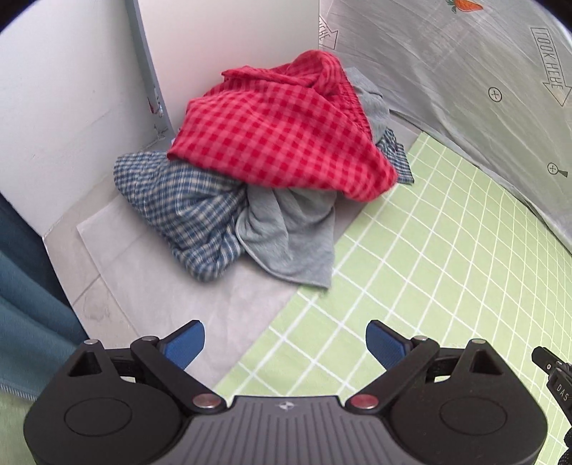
the depth at pixel (x=205, y=59)? Answer: It's roughly 28.3 cm from the lens.
the depth at pixel (x=235, y=143)? Answer: It's roughly 22.8 cm from the lens.
the depth at pixel (x=253, y=368)? Answer: It's roughly 23.5 cm from the lens.
the depth at pixel (x=363, y=386)? Answer: It's roughly 23.1 cm from the lens.
the depth at pixel (x=381, y=68)? Answer: It's roughly 42.3 cm from the lens.
